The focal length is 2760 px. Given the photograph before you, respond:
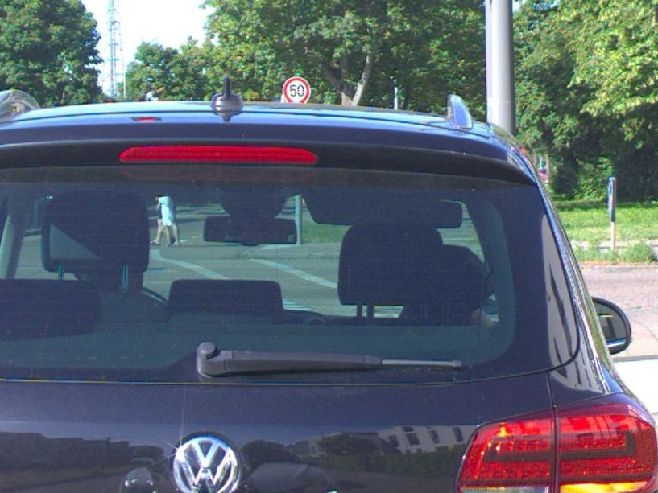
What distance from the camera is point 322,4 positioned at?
67.7 metres

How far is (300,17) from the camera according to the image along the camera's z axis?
224ft

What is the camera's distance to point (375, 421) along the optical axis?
4.71 m

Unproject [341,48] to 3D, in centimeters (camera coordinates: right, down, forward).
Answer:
(29, -489, 6840)

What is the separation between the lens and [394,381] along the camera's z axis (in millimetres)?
4795

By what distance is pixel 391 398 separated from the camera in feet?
15.6

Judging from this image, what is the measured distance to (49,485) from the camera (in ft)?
15.4

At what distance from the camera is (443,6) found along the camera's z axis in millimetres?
68874

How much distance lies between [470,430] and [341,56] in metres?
64.5

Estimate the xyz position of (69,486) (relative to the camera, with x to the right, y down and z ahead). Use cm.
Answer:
(-44, 40, 470)

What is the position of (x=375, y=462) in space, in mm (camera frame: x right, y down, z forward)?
(80, 365, 4688)

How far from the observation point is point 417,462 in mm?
4681

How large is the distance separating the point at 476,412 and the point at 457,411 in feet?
0.24

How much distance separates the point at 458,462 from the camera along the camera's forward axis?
15.4ft
